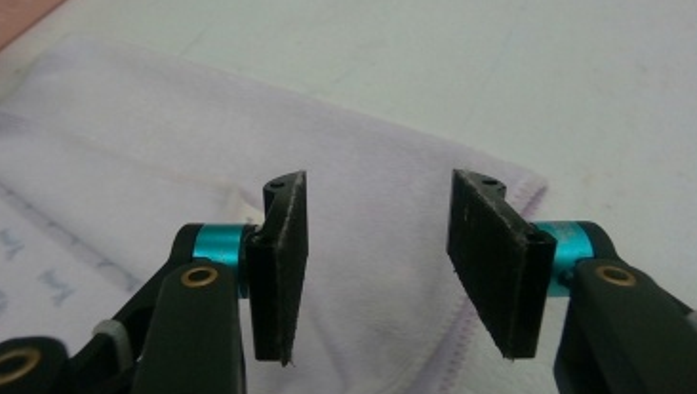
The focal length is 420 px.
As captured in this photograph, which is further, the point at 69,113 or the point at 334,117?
the point at 69,113

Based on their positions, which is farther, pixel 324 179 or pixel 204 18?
pixel 204 18

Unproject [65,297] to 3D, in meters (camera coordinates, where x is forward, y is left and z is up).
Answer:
(0.192, 0.134, -0.048)

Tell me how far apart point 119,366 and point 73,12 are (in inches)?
16.96

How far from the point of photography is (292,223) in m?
0.084

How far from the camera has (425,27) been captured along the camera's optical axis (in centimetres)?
23.5

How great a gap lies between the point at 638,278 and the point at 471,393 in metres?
0.081

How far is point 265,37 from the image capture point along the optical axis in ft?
0.883

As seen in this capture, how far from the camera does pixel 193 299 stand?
0.063m

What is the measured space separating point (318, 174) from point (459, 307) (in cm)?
8.7

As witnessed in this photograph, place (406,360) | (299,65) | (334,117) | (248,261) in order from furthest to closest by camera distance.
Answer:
(299,65) → (334,117) → (406,360) → (248,261)

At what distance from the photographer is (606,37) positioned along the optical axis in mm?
198

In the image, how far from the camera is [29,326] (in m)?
0.188

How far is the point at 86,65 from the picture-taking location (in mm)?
311

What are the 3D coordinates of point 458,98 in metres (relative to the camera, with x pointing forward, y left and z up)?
(0.200, -0.053, 0.048)

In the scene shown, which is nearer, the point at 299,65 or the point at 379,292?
the point at 379,292

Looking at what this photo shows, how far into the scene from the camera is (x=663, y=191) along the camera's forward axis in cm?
15.2

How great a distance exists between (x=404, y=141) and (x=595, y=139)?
0.255 feet

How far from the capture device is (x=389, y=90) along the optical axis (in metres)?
0.214

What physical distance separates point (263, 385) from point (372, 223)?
0.074 m

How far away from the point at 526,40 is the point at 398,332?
6.25 inches

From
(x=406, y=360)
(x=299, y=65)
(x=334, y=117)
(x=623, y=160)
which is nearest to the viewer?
(x=406, y=360)

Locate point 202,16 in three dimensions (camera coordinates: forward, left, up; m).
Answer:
(0.307, 0.110, 0.137)
